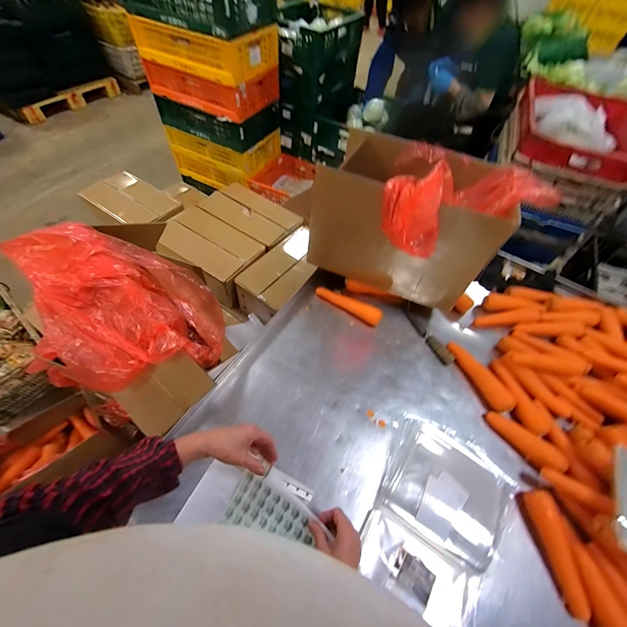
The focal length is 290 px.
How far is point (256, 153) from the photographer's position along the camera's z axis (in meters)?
1.662

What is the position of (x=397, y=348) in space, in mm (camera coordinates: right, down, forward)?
(226, 95, 779)

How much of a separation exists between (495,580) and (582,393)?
1.597ft

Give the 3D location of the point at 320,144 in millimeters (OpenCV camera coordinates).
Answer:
(41, -1032, 1773)

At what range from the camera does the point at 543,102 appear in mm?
1291

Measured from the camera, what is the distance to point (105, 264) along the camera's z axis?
57.0 centimetres

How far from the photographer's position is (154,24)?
125.4cm

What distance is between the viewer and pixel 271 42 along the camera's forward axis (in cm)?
139.2

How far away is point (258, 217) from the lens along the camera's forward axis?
49.84 inches

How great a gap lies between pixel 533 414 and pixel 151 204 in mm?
1582

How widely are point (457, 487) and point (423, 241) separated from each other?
1.670 feet

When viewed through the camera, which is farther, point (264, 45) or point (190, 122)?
point (190, 122)

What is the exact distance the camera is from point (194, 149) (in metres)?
1.700

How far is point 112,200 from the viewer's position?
1.246 metres

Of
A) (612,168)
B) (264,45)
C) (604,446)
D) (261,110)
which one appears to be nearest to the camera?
(604,446)

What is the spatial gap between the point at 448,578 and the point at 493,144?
1751 millimetres

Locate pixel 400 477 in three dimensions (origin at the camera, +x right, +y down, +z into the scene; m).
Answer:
(0.177, 0.334, 0.591)

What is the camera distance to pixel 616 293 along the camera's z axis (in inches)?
65.49

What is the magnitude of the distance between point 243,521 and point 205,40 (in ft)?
5.715

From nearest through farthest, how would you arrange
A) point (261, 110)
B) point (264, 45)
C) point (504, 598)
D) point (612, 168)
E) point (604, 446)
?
1. point (504, 598)
2. point (604, 446)
3. point (612, 168)
4. point (264, 45)
5. point (261, 110)

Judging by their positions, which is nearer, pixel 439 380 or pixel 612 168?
pixel 439 380

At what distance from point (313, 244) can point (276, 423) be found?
0.473m

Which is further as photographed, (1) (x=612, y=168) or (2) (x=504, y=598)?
(1) (x=612, y=168)
